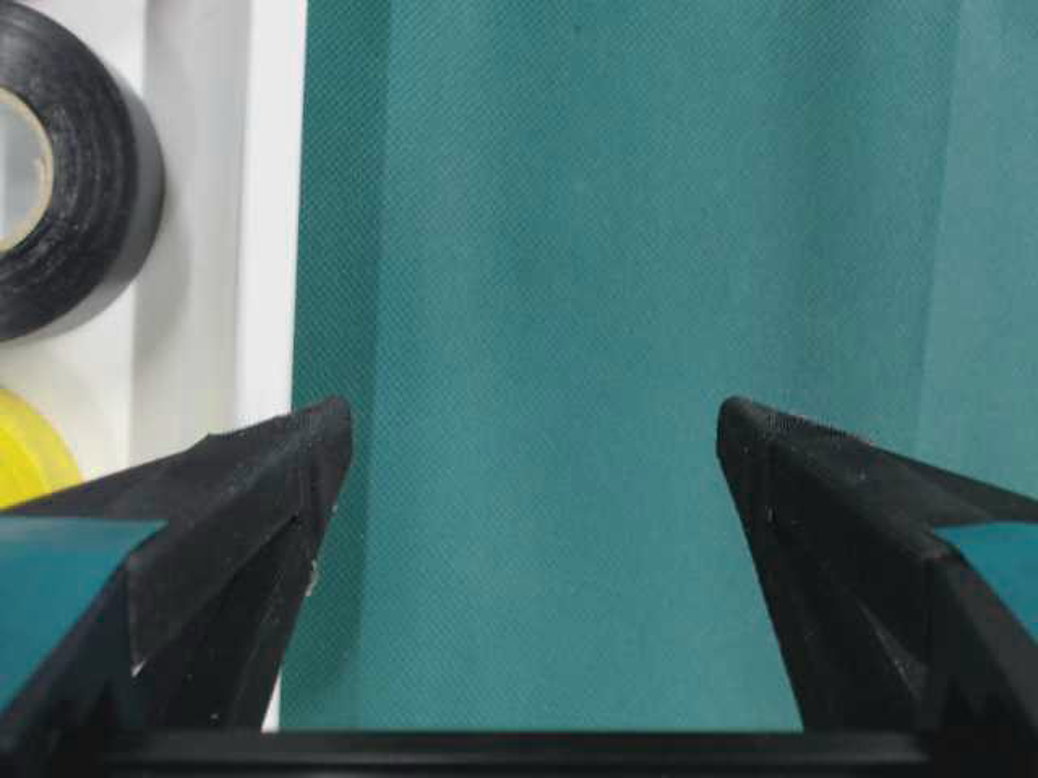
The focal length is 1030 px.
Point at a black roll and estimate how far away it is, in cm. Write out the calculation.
Position in the image: (88, 243)
Opposite edges: (81, 42), (81, 321)
Apparent span = 321 - 42 = 279 px
True span ~ 5.7 cm
Depth = focal length * true span / apparent span = 1030 * 5.7 / 279 = 21.0 cm
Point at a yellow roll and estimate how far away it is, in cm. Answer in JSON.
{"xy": [38, 465], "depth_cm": 21.0}
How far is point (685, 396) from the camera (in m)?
0.24
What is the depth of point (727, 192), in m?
0.23
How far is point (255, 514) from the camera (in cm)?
12.7
